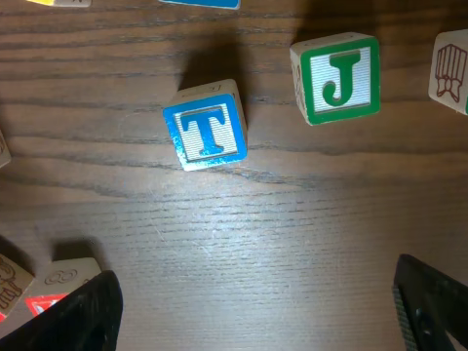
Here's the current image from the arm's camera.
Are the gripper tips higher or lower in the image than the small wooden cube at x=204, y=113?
lower

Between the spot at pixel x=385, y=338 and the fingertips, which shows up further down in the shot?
the spot at pixel x=385, y=338

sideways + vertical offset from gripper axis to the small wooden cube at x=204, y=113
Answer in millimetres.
18 mm left, 40 mm up

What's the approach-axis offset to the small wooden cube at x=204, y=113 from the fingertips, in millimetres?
56 mm

